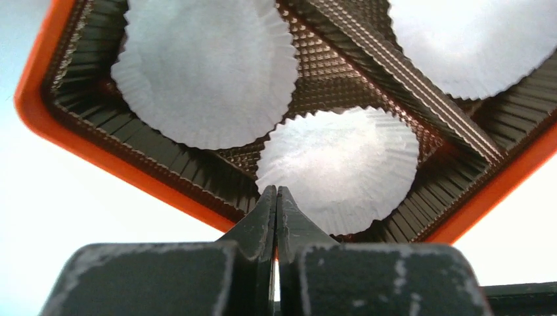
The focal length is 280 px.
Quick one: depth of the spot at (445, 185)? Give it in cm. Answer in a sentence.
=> It's about 16.0cm away.
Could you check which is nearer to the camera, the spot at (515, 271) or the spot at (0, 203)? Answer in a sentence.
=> The spot at (0, 203) is nearer the lens.
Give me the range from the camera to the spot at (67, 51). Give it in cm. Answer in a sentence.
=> It's roughly 12.5cm from the lens.
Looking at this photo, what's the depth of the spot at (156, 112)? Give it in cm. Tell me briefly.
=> 15.6cm, roughly.
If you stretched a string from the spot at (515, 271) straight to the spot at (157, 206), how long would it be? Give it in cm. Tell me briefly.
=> 29.9cm or so.
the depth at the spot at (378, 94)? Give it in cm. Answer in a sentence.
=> It's roughly 16.3cm from the lens.
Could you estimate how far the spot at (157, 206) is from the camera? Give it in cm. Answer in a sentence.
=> The spot at (157, 206) sits about 19.2cm away.
